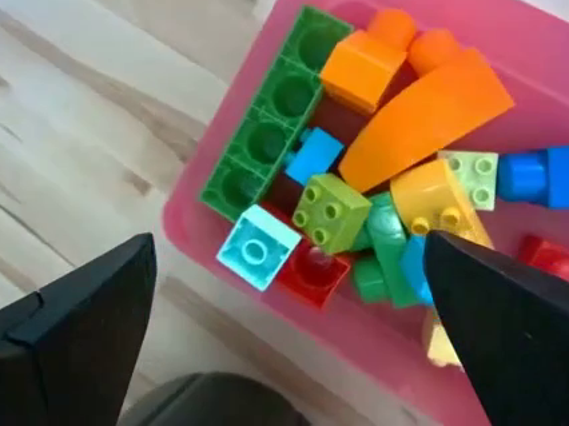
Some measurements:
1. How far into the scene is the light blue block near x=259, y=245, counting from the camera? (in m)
The depth is 0.226 meters.
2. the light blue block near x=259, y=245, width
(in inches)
I'd estimate 1.3 inches.
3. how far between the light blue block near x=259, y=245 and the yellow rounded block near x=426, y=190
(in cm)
That's roughly 9.2 centimeters.
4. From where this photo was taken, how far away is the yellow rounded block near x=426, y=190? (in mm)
The camera is 228 millimeters from the yellow rounded block near x=426, y=190.
